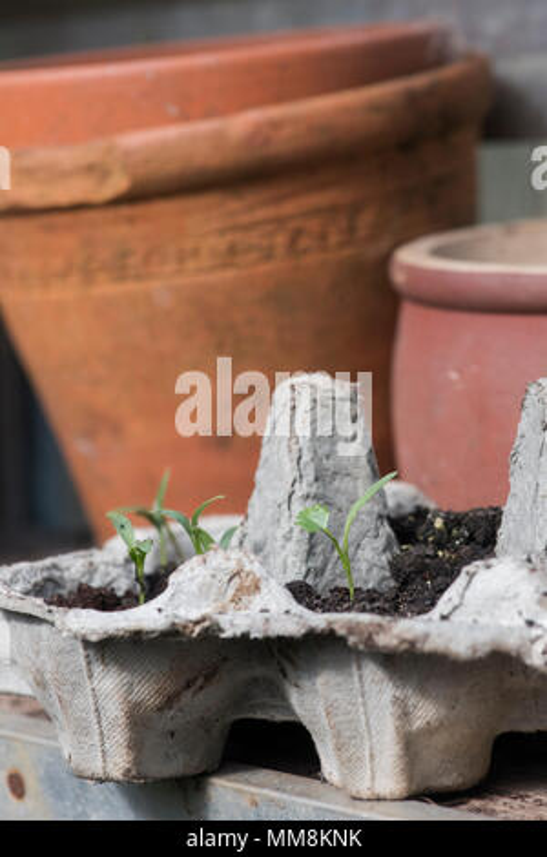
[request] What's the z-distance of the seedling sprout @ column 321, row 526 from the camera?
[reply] 18.9 in
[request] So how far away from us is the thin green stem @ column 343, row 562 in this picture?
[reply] 19.2 in
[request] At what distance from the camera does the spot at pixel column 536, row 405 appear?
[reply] 18.8 in
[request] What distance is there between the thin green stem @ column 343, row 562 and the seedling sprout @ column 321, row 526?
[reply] 0.5 in
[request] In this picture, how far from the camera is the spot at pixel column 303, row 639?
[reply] 18.2 in
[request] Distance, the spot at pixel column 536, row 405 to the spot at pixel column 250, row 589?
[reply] 3.0 in
